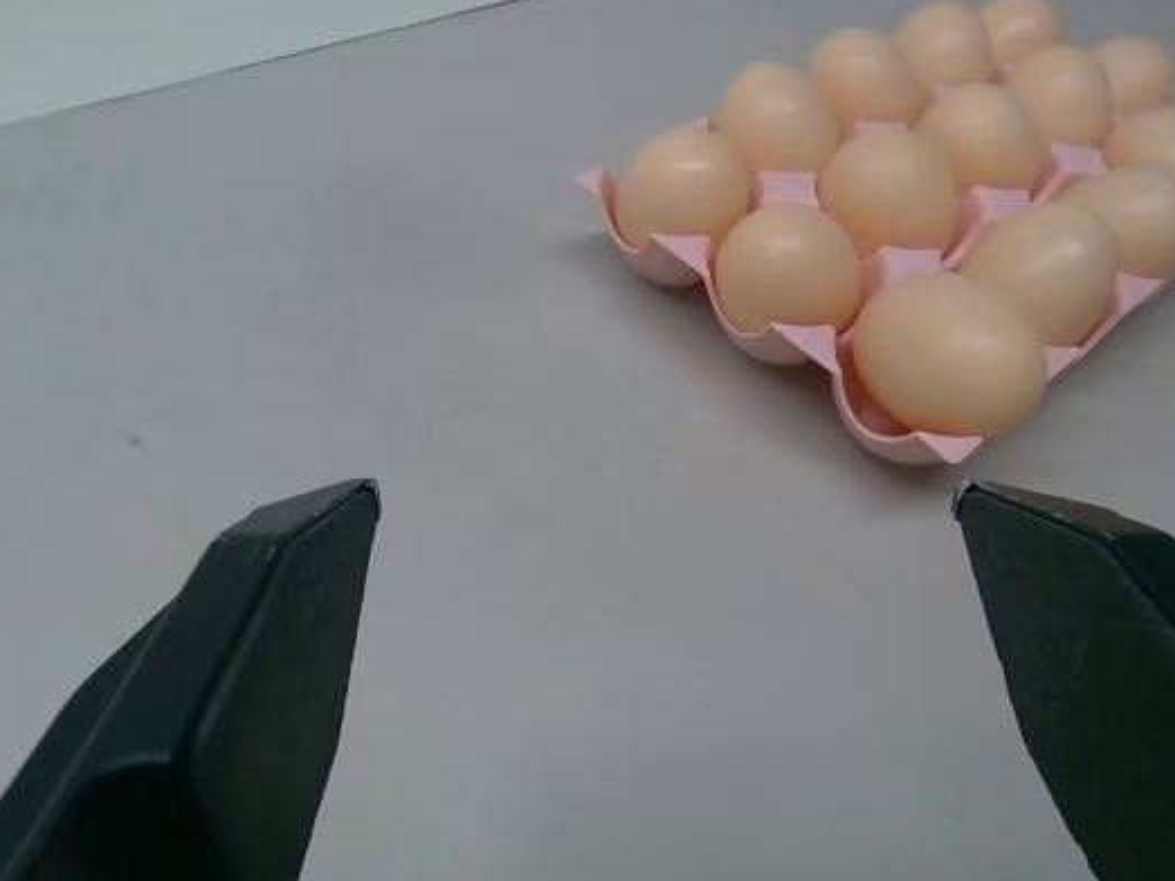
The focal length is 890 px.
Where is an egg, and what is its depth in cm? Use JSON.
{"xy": [951, 358], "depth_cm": 20.7}
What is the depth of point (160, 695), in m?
0.061
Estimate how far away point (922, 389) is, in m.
0.209
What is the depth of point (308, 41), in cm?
34.8
